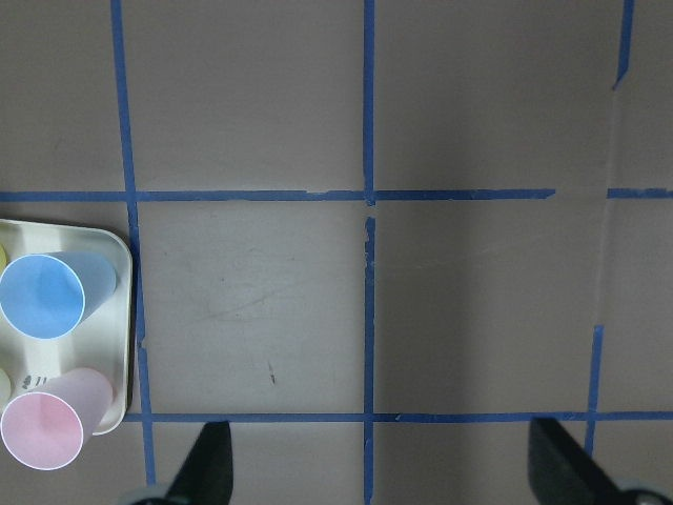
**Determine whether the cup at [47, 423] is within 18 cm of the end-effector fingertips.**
no

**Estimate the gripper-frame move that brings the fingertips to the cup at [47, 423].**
left: 28.3 cm, down: 12.9 cm, forward: 27.7 cm

